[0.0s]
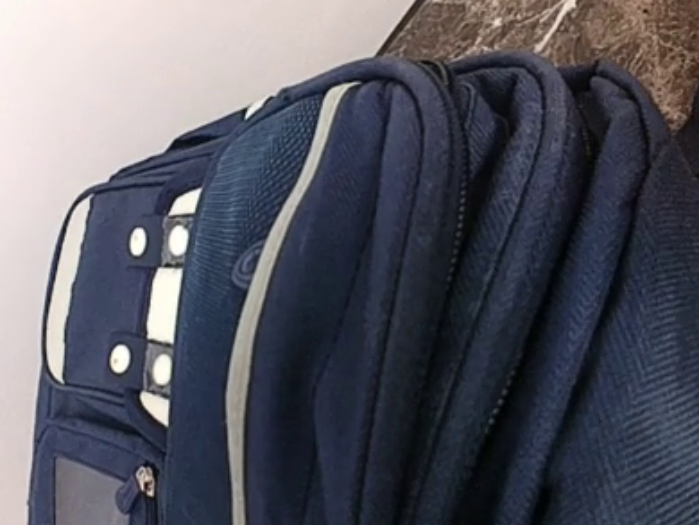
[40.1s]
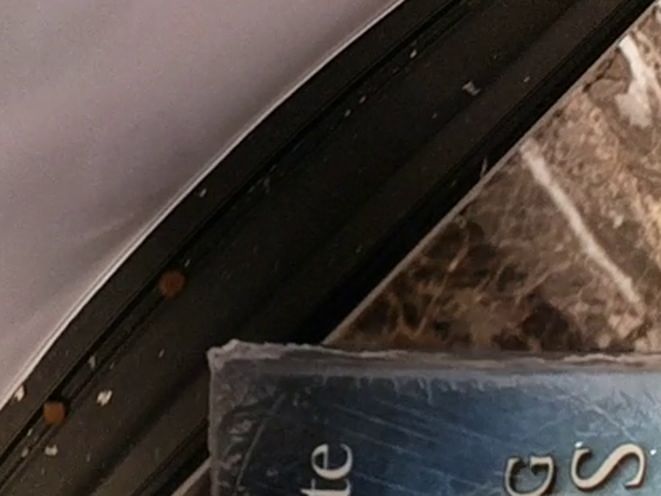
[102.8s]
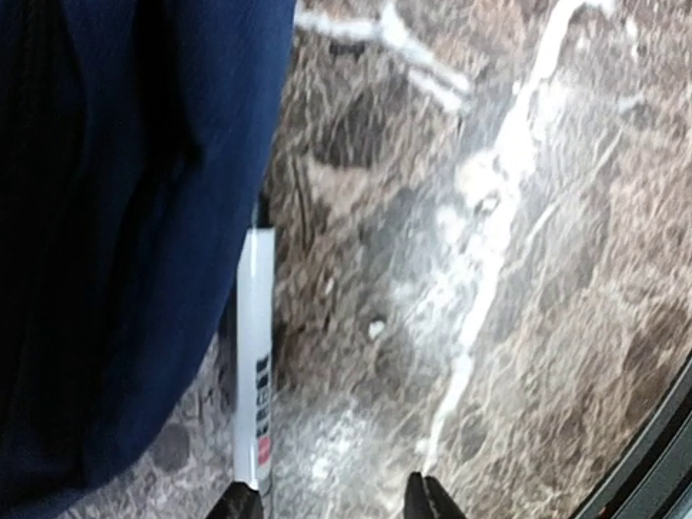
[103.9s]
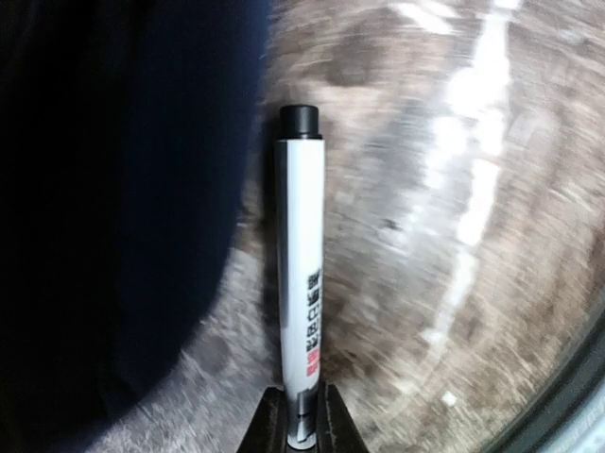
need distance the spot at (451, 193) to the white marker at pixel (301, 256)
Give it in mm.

roughly 44 mm

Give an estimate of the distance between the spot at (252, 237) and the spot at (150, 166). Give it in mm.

roughly 34 mm

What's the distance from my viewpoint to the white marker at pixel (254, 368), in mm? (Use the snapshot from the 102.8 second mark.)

roughly 117 mm

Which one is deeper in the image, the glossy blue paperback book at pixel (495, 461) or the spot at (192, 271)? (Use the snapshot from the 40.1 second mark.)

the spot at (192, 271)

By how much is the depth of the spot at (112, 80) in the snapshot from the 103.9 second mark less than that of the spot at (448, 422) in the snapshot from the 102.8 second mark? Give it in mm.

54 mm

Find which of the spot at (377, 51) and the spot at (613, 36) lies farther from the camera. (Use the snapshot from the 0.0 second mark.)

the spot at (377, 51)

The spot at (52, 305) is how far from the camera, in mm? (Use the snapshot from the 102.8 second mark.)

roughly 100 mm

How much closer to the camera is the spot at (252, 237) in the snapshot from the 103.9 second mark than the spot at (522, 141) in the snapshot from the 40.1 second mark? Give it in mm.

31 mm

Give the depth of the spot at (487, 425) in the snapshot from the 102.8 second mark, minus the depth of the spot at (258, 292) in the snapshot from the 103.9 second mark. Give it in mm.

40 mm

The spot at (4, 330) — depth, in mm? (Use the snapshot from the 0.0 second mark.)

roughly 385 mm

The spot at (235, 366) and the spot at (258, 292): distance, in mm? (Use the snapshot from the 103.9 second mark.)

roughly 29 mm

